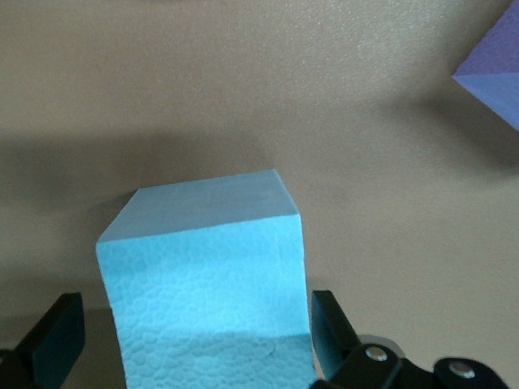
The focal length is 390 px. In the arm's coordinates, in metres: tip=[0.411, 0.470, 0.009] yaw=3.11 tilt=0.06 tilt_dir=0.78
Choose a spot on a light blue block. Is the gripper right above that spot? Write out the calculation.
Light blue block: pixel (206, 287)
Spot straight below the gripper: (197, 298)
Offset right in the picture ≈ 0.008 m
Offset up in the picture ≈ 0.031 m
Picture right, in the arm's axes = (cos(yaw), sin(yaw)) = (cos(3.11), sin(3.11)) = (-1.000, 0.032)
Picture up, in the arm's axes = (-sin(yaw), cos(yaw)) = (-0.032, -1.000)
Move = offset right × picture right + offset up × picture up = 0.008 × (-1.000, 0.032) + 0.031 × (-0.032, -1.000) = (-0.009, -0.031) m
Target = tip + move = (0.411, 0.470) + (-0.009, -0.031) = (0.402, 0.439) m
Distance to move = √((-0.009)² + (-0.031)²) = 0.032 m
Lined up (within 0.02 m)? 0.032 ≥ 0.02, so no
